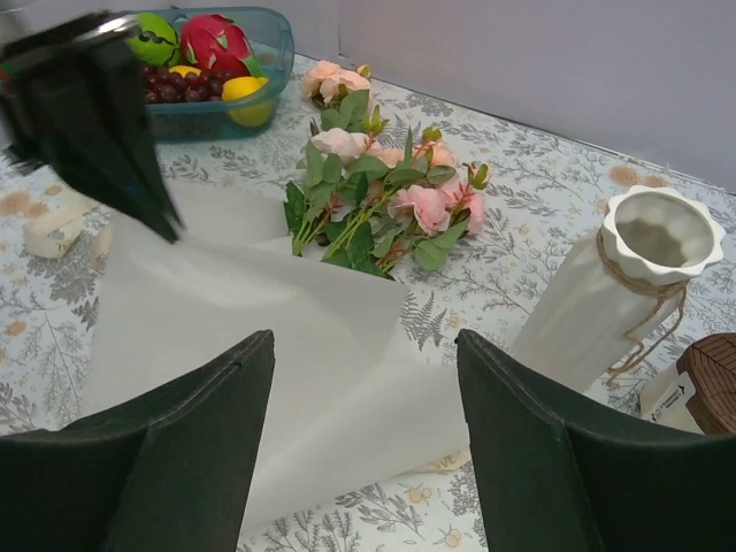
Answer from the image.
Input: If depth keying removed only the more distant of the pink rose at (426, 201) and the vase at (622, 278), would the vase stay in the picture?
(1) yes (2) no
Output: 1
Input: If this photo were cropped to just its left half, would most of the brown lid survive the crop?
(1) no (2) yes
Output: 1
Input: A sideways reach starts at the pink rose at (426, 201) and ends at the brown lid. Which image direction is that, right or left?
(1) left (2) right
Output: 2
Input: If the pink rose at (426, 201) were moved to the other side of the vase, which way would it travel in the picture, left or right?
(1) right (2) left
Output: 1
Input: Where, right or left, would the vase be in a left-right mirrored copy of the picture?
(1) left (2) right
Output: 1
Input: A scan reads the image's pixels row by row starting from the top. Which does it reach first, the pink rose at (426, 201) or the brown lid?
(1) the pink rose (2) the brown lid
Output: 1
